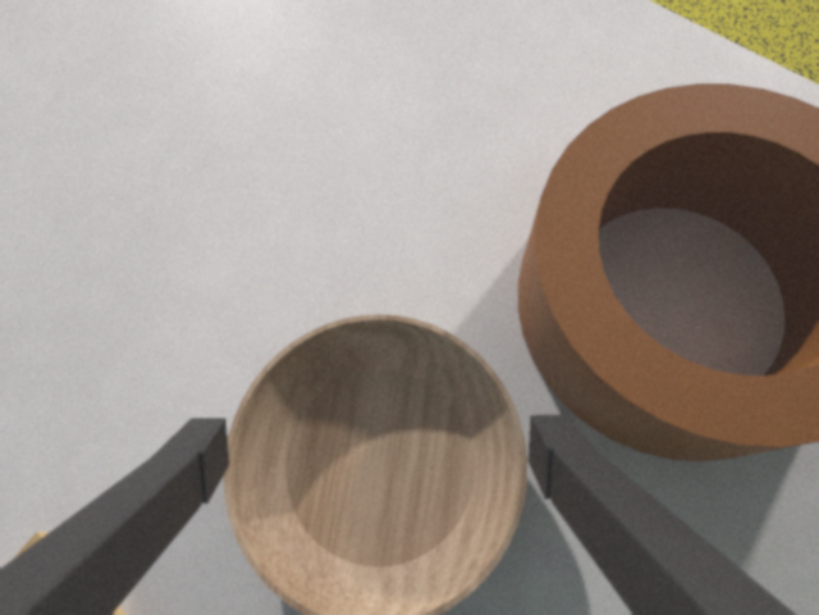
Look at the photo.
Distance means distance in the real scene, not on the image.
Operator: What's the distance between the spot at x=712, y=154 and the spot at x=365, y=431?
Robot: 14.6 cm
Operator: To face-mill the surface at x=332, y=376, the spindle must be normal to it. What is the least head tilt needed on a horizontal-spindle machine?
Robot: 58°
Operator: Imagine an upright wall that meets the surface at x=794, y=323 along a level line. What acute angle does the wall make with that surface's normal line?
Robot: 90°
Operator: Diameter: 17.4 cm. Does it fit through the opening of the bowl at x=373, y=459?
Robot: Nope
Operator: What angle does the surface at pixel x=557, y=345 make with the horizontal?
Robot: 90°
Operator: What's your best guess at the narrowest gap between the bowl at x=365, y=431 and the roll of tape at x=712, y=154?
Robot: 1.7 cm
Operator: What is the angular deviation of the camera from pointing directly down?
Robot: 20°
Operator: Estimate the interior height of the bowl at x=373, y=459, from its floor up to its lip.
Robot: 1.7 cm
